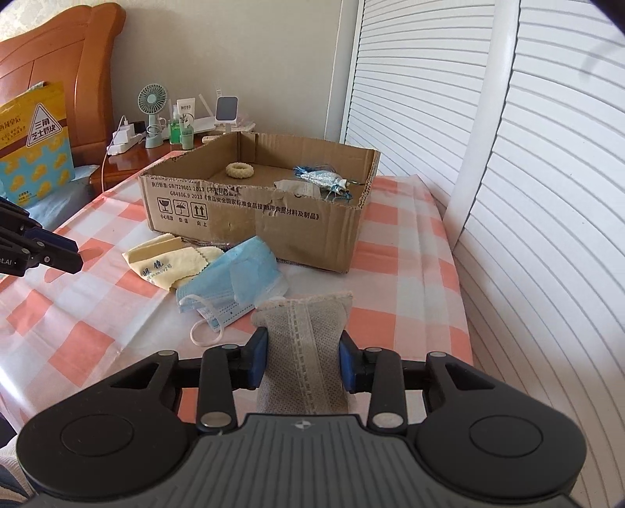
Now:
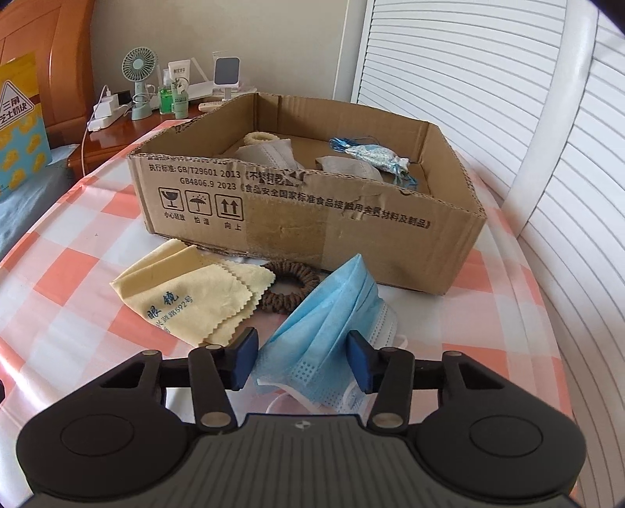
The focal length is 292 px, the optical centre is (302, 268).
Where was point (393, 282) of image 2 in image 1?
[301, 261]
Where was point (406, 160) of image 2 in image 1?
[345, 181]
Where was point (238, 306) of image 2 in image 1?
[198, 270]
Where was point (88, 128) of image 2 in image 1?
[107, 152]
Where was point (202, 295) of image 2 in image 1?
[177, 263]
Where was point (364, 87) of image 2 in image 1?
[351, 121]
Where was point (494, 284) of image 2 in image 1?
[402, 271]
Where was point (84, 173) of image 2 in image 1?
[103, 189]
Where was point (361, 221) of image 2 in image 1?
[275, 217]
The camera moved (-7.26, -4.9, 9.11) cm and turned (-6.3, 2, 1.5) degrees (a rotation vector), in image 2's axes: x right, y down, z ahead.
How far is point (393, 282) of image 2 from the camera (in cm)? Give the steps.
Match in image 1: (301, 261)
Lens distortion: small
Without the rotation = (301, 261) rotated by (6.3, -2, -1.5) degrees = (290, 229)
Disparity in x = 290 − 393 = -103 px
Pixels from centre = 290 − 302 = -12 px
Depth = (focal length × move right − pixels from centre × move ahead) / disparity = (292 × (-7.26) − (-12) × 9.11) / (-103) = (-2119.92 − (-109.32)) / (-103) = -2010.6 / (-103) = 19.5 cm
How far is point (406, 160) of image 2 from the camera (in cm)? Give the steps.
Match in image 1: (345, 181)
Lens distortion: too large to triangulate
Depth by eye ≈ 29.2 cm
